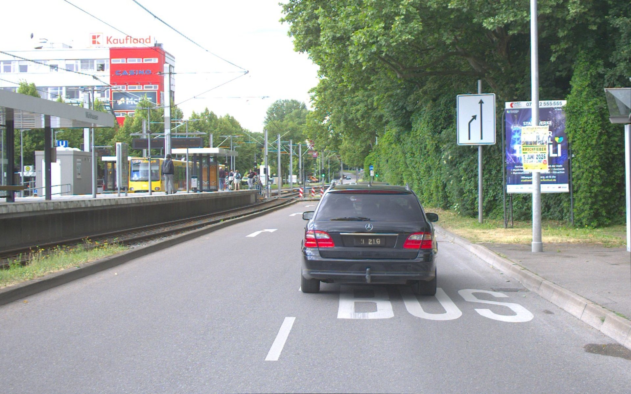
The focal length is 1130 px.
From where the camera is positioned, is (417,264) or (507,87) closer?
(417,264)

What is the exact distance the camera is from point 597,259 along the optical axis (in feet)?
63.0

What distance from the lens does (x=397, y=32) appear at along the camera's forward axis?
33075 millimetres

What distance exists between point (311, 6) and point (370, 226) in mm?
27508

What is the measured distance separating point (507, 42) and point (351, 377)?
94.5 ft

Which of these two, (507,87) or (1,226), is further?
(507,87)

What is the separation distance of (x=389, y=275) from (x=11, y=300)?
4469 mm

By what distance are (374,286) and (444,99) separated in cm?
3807

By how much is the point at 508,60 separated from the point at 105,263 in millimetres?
21915

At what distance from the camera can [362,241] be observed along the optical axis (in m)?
13.5

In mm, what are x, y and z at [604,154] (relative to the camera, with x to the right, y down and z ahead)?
(8275, -1082, 32027)

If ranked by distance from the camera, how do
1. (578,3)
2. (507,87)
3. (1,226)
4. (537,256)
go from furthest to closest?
(507,87)
(578,3)
(1,226)
(537,256)

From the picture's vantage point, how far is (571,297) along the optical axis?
547 inches

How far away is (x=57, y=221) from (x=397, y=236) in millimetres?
19588

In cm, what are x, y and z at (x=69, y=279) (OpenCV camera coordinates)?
(-342, 121, 1577)

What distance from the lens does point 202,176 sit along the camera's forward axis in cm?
6751

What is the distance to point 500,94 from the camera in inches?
1535

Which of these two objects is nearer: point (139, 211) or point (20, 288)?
point (20, 288)

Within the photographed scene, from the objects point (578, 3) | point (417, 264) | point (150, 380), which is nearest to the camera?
point (150, 380)

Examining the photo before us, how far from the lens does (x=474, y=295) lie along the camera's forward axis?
15.4 metres

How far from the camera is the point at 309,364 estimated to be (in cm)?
944

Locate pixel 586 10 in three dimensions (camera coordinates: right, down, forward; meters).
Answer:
(7.52, -5.02, 31.05)

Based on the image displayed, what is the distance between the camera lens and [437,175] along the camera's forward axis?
51.1 metres
